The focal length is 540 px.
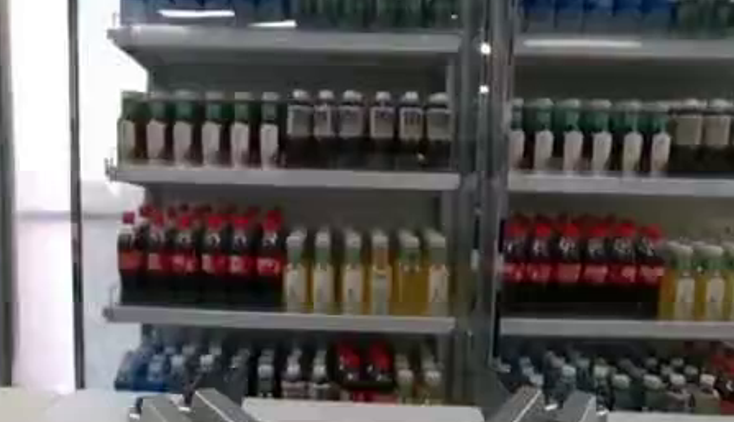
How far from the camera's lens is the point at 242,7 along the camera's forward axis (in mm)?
1392

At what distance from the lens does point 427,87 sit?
5.236 feet

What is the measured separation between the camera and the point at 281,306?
1.352 metres

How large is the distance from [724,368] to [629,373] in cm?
23.3

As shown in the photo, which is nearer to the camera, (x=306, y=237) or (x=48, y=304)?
(x=306, y=237)

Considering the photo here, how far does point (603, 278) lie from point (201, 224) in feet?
3.384

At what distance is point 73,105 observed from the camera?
122.6 cm

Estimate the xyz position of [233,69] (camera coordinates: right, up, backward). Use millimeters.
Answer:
(-389, 410, -1578)

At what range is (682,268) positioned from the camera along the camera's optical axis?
140.0 centimetres

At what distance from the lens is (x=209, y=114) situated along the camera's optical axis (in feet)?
4.479

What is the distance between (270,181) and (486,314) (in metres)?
0.611

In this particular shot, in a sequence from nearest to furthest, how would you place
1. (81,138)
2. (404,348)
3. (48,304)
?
(81,138) < (404,348) < (48,304)

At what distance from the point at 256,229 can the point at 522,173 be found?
0.689 m

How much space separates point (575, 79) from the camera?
1.612m

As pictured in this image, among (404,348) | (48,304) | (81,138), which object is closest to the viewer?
(81,138)

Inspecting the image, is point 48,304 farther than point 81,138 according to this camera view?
Yes

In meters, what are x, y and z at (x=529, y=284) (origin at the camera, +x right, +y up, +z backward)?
(0.407, -0.188, -1.390)

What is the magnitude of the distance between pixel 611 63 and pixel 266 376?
47.35 inches

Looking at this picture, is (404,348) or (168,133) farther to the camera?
(404,348)

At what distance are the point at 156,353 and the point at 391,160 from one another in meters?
0.825

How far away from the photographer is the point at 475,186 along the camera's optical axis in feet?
4.267

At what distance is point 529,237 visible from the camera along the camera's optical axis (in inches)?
55.34

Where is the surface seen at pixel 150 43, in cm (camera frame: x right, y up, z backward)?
(-54.6, 42.0, -134.8)
